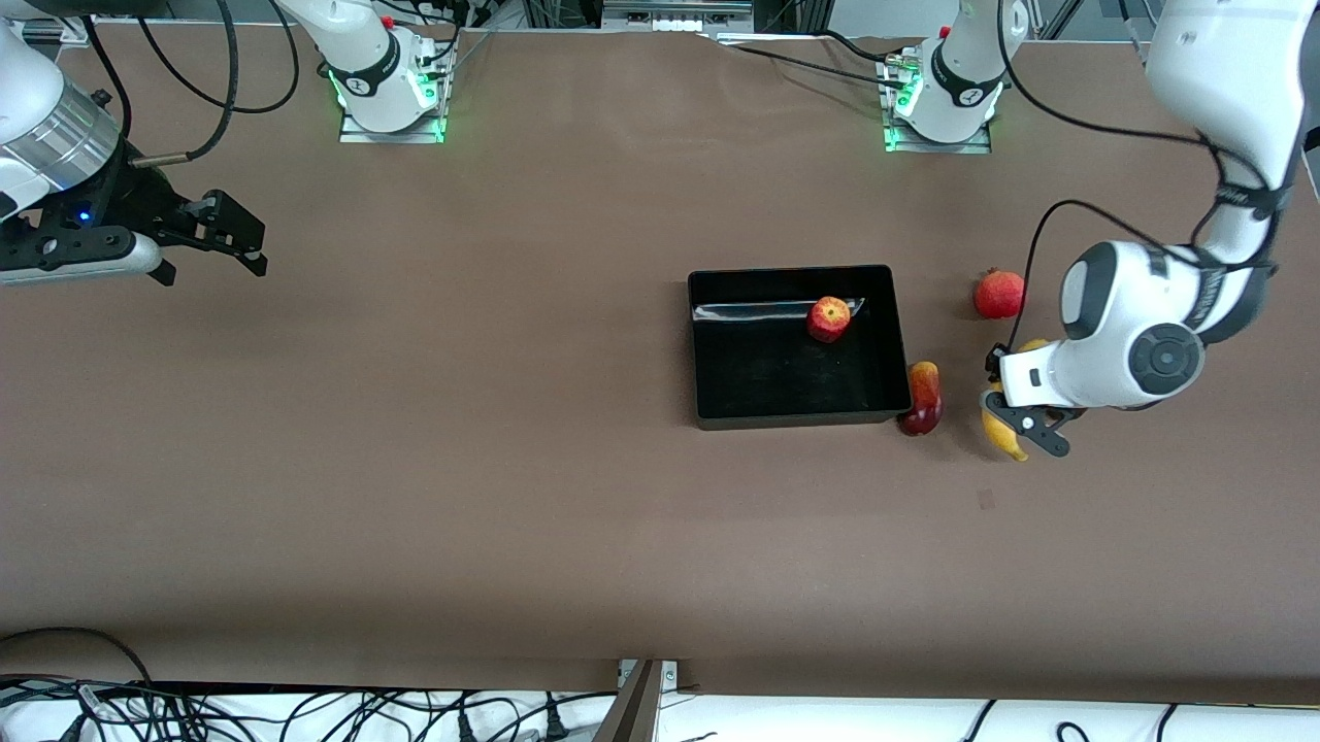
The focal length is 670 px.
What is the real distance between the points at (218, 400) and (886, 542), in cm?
108.8
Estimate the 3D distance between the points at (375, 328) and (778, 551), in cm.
75.5
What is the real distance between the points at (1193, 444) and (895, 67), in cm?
83.5
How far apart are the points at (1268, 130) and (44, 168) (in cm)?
100.6
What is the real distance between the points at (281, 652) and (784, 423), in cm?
82.4
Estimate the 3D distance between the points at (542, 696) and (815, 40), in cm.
127.7
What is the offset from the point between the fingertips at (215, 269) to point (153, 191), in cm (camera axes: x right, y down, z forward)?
3.0, -4.5, -12.2
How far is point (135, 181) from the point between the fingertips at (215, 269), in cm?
15.1
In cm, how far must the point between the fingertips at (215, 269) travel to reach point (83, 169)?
19.0
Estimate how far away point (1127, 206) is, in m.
1.21
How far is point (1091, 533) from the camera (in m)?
1.03
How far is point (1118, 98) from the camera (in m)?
1.29
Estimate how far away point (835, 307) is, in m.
1.07
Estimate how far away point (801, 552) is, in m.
1.02
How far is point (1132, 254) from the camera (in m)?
0.70
